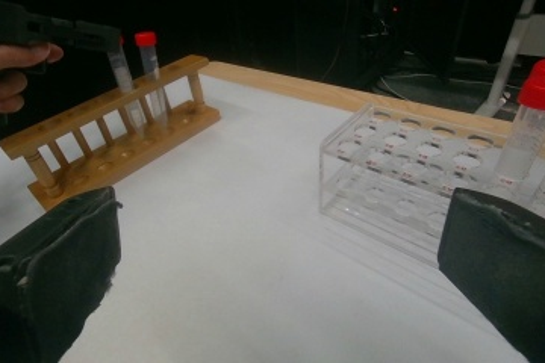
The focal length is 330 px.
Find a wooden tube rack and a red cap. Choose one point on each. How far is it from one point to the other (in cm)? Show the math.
Wooden tube rack: pixel (108, 162), depth ~ 38.3 cm
Red cap: pixel (542, 94), depth ~ 16.4 cm
Difference across the image ~ 30.9 cm
Depth difference = 38.3 - 16.4 = 21.9 cm
Straight-line distance = sqrt(difference across the image**2 + depth difference**2) = sqrt(30.9**2 + 21.9**2) = 37.9 cm
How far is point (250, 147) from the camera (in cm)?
39.1
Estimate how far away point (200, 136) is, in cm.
42.9
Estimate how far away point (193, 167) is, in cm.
37.7
